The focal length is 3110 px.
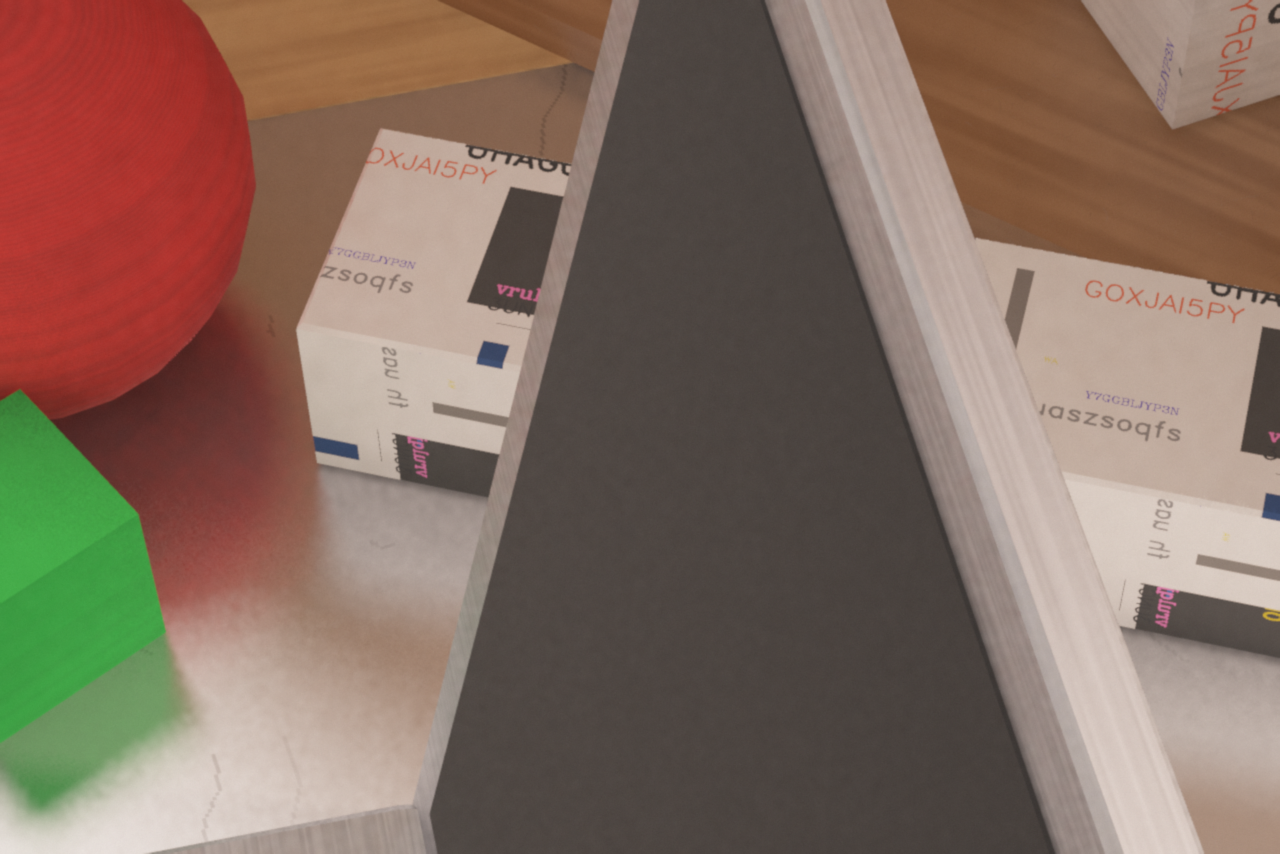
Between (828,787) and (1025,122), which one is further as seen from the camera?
(1025,122)

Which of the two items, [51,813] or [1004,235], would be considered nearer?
[51,813]

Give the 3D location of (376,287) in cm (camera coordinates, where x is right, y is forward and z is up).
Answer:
(-4.3, 50.7, 2.3)

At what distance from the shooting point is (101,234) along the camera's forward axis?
488 mm

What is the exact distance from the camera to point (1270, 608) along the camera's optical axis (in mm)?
495

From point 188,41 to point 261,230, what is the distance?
0.064 m

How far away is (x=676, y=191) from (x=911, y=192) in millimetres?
59

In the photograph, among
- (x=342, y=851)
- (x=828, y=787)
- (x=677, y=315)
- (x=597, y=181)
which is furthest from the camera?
(x=342, y=851)

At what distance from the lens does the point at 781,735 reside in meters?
0.306

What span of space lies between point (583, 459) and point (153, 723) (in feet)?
0.502

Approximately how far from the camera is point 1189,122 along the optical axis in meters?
0.563

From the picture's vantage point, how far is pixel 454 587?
51.6cm

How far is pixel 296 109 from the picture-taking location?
58.2cm

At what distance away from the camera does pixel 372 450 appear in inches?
20.64

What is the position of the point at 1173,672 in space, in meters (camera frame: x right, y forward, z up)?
(0.086, 0.504, -0.040)

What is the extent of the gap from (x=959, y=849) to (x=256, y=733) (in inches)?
9.97

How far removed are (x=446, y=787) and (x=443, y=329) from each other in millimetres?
83

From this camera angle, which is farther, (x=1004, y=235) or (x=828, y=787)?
(x=1004, y=235)

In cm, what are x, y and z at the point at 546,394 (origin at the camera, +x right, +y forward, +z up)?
(-1.2, 38.8, 0.4)

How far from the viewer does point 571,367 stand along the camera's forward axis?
0.376 metres

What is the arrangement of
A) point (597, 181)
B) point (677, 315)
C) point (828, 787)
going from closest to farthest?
point (828, 787) → point (677, 315) → point (597, 181)

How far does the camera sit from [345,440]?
0.524 metres

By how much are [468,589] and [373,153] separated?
0.114 metres
